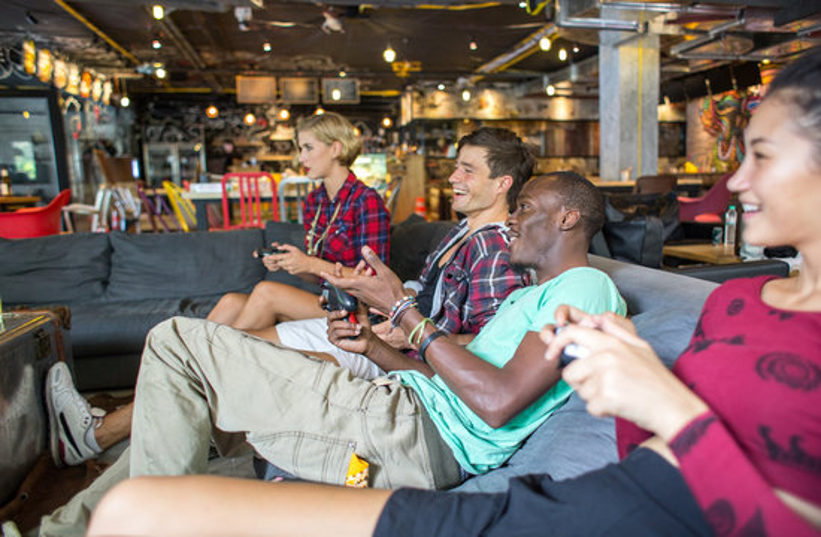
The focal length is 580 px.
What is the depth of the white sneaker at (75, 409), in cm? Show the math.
Opposite edges: (63, 361), (71, 466)
Actual size across the line of sight ≈ 40.0 cm
Apparent size = sqrt((71 - 63)^2 + (466 - 361)^2) = 105 px
Distance = focal length * actual size / apparent size = 580 * 40.0 / 105 = 221.0 cm
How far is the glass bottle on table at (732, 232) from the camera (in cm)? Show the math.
Opposite edges: (736, 204), (735, 254)
Actual size across the line of sight ≈ 31.4 cm
Apparent size = sqrt((736 - 735)^2 + (254 - 204)^2) = 50 px
Distance = focal length * actual size / apparent size = 580 * 31.4 / 50 = 364.2 cm
